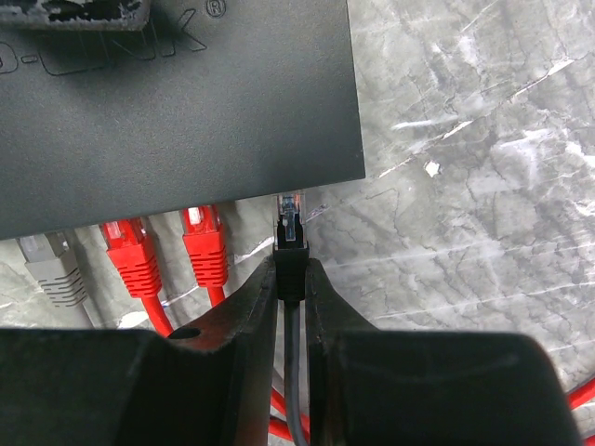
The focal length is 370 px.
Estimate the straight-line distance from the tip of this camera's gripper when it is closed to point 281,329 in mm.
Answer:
33

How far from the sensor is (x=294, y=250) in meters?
0.132

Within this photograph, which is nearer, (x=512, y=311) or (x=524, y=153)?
(x=524, y=153)

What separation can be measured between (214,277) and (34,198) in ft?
0.201

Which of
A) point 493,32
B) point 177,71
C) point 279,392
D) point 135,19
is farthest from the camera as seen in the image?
point 279,392

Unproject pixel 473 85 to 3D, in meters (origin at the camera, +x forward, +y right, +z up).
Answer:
(0.131, 0.061, 0.049)

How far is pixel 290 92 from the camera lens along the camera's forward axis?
0.344 ft

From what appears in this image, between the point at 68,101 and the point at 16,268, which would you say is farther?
the point at 16,268

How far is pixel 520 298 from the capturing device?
0.538 ft

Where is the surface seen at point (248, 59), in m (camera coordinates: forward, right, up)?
(0.101, -0.015, 0.045)

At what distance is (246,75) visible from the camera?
103mm

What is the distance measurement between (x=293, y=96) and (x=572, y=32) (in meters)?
0.104

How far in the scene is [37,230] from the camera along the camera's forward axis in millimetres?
115

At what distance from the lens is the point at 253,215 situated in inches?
5.65

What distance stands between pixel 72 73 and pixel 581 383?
0.826 ft

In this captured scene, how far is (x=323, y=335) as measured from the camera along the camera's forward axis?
0.072 m

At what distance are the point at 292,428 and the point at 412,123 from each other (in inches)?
5.48

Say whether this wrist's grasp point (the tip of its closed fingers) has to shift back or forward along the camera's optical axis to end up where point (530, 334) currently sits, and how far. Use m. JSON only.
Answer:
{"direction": "forward", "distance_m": 0.022}

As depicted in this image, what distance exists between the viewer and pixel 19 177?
4.28 inches

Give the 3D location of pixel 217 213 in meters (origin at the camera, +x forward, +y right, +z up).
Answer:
(0.130, -0.031, 0.003)

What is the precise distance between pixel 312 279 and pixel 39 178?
0.290ft

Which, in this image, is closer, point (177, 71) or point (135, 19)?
point (135, 19)

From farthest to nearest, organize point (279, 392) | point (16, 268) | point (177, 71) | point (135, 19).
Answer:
point (279, 392) > point (16, 268) > point (177, 71) > point (135, 19)

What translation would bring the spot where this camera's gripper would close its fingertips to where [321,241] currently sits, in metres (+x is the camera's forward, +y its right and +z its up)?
(0.000, 0.012, 0.010)

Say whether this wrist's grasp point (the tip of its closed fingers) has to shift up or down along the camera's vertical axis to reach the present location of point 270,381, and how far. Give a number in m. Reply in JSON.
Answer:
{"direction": "down", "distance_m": 0.031}

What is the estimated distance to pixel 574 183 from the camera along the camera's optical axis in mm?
146

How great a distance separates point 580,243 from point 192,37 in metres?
0.171
